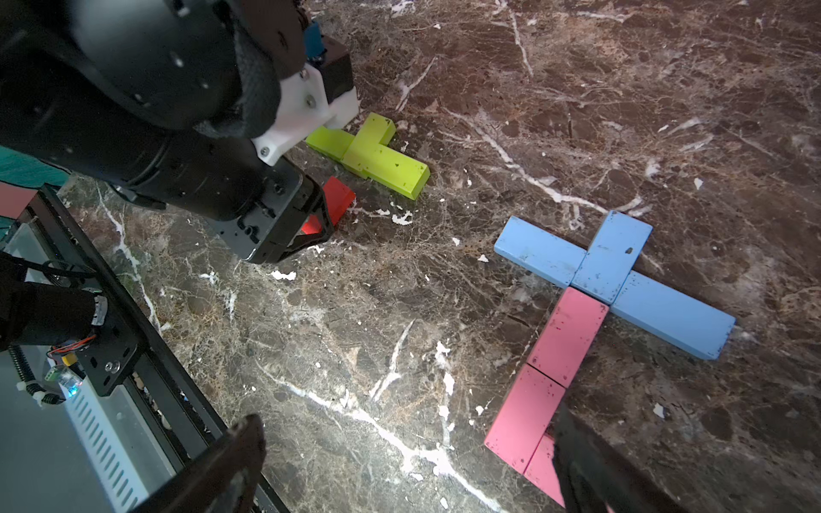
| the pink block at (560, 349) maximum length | 6 centimetres |
